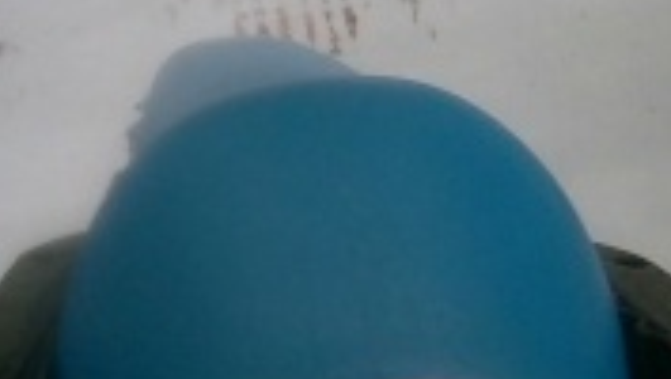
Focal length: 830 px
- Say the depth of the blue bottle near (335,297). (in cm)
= 7.2
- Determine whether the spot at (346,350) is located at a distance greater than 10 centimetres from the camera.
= no
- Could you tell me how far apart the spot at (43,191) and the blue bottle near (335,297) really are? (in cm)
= 38.0
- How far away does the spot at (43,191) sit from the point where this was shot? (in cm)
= 42.0
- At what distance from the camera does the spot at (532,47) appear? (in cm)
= 45.5
